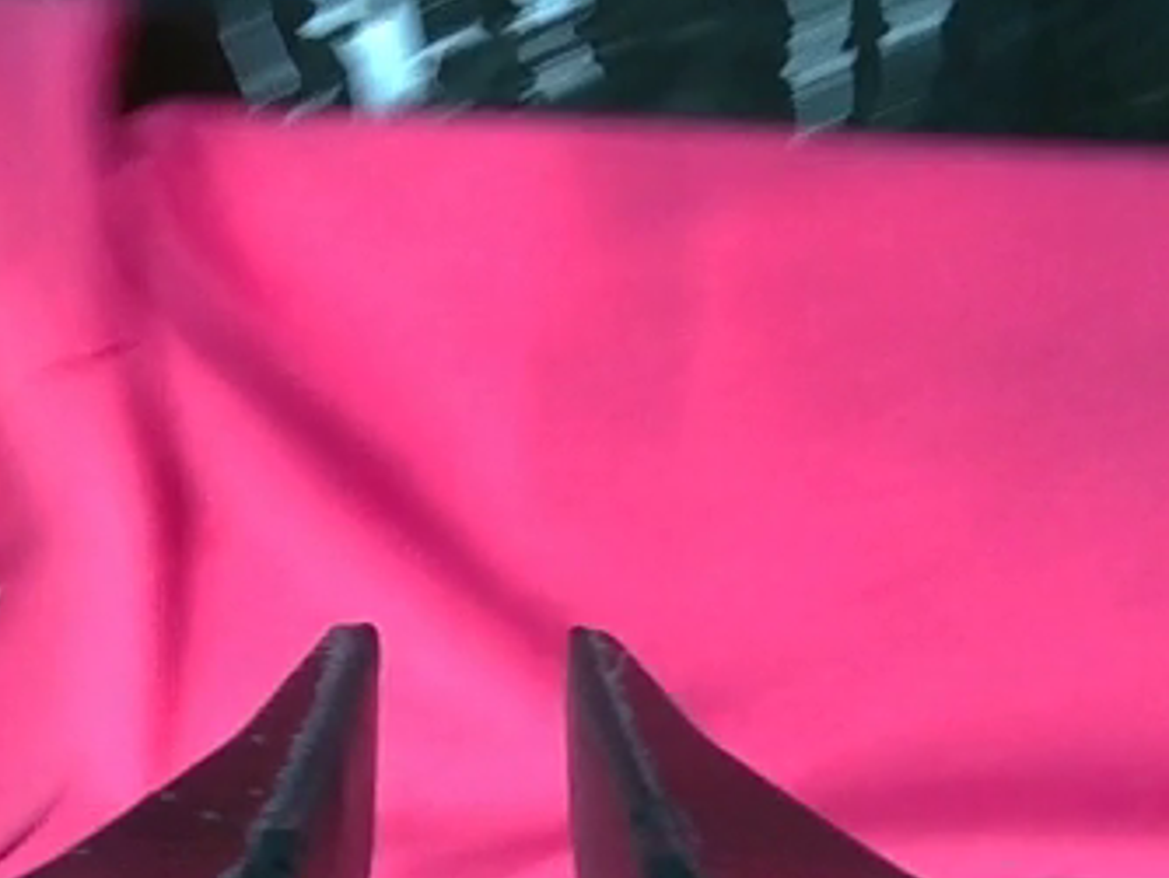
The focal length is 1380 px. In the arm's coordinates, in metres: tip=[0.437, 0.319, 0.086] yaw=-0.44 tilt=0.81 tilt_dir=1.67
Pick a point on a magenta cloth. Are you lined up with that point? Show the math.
Magenta cloth: at (1104, 519)
Going straight down, the gripper lands at: (675, 537)
Offset right in the image ≈ 0.059 m
Offset up in the image ≈ 0.009 m
Image right, in the arm's axes = (cos(yaw), sin(yaw)) = (cos(-0.44), sin(-0.44)) = (0.905, -0.426)
Image up, in the arm's axes = (-sin(yaw), cos(yaw)) = (0.426, 0.905)
Move = offset right × image right + offset up × image up = 0.059 × (0.905, -0.426) + 0.009 × (0.426, 0.905) = (0.057, -0.017) m
Target = tip + move = (0.437, 0.319) + (0.057, -0.017) = (0.494, 0.302) m
Distance to move = √(0.057² + (-0.017)²) = 0.059 m
Lined up (within 0.02 m)? 0.059 ≥ 0.02, so no
